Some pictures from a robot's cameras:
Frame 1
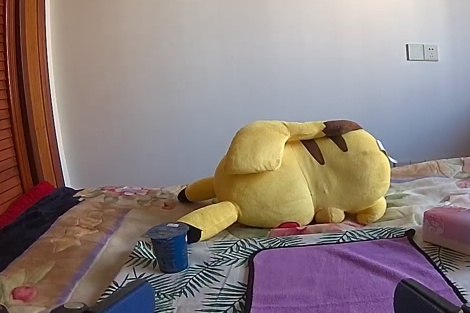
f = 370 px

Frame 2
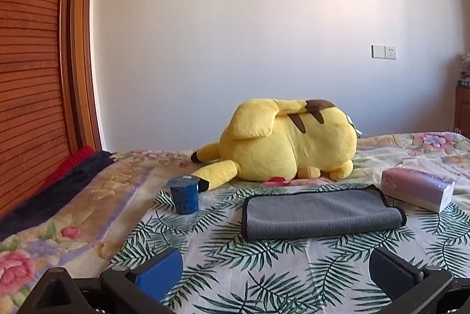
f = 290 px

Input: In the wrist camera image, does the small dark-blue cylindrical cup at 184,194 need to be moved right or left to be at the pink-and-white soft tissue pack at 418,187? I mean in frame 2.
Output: Right.
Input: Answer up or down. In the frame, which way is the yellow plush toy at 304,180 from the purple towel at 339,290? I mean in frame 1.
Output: Up.
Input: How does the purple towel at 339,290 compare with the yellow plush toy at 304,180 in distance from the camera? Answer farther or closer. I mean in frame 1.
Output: Closer.
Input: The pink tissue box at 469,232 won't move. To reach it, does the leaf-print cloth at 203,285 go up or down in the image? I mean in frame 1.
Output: Up.
